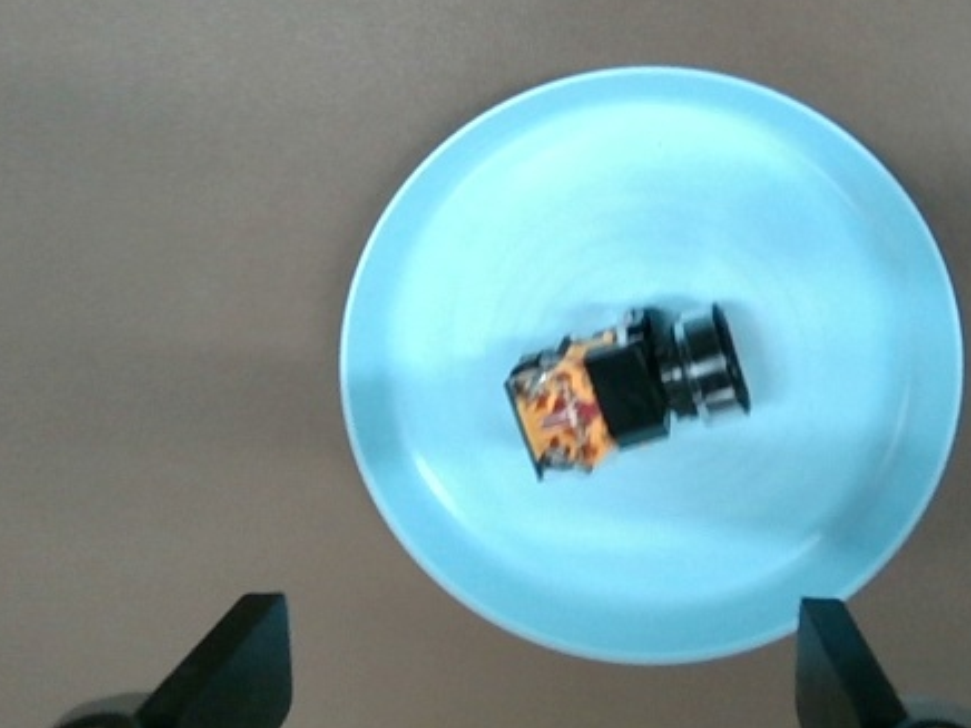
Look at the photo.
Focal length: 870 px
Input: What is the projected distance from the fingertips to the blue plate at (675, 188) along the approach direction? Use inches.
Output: Approximately 3.9 in.
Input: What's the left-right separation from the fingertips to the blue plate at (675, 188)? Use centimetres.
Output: 3.3 cm to the right, roughly.
